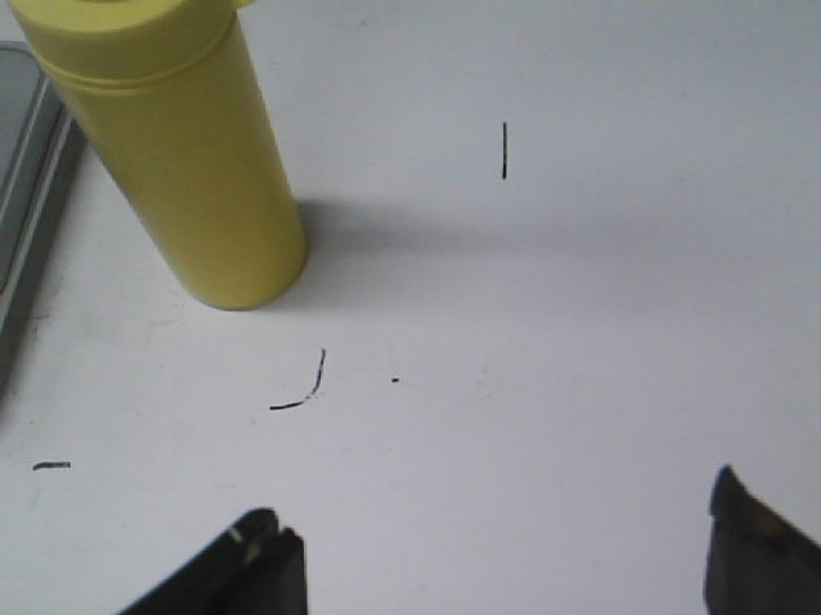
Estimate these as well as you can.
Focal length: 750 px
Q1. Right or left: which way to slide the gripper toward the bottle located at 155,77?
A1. left

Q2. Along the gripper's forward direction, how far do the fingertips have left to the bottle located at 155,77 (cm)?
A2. 15.1

